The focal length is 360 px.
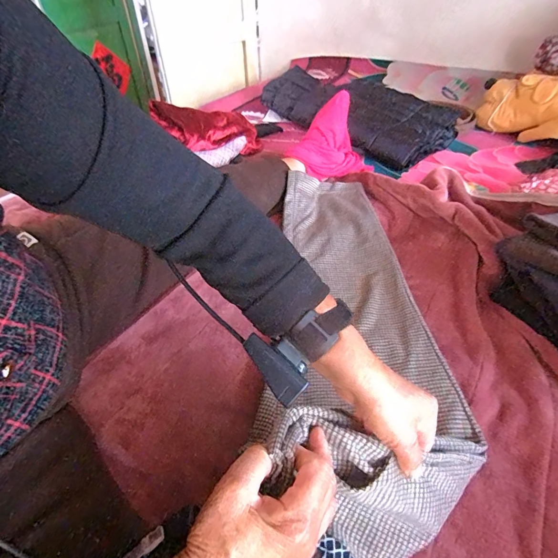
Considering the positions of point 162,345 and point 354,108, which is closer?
point 162,345

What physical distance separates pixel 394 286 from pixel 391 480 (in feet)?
1.125

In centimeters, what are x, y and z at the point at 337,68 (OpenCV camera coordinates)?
(25.1, -89.4, 154.3)

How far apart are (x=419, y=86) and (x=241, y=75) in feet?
2.829

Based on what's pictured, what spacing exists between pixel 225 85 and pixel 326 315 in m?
1.794

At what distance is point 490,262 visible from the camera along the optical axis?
0.620 meters

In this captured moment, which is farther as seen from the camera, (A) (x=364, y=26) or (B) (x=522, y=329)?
(A) (x=364, y=26)

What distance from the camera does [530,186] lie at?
0.710 m

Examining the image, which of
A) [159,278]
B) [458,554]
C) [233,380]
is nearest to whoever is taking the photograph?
[458,554]

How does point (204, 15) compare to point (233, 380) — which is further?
point (204, 15)

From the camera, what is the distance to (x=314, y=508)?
0.252 m

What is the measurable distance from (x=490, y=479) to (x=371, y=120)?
937mm

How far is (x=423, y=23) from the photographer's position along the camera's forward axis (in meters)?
1.353

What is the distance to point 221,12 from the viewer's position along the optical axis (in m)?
1.594

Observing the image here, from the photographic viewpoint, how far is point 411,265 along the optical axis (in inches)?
26.39

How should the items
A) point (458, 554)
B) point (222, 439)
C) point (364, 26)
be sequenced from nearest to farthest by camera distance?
point (458, 554), point (222, 439), point (364, 26)

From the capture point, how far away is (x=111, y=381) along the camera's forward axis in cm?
51.4

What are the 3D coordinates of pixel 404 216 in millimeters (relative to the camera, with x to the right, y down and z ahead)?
(259, -129, 747)

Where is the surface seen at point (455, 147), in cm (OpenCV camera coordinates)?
(52.6, -39.2, 108.2)

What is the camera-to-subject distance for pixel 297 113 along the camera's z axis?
3.873 ft

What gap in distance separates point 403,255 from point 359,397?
1.444 feet

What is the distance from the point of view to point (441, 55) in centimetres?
135.5

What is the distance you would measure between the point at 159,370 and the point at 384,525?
0.344 metres
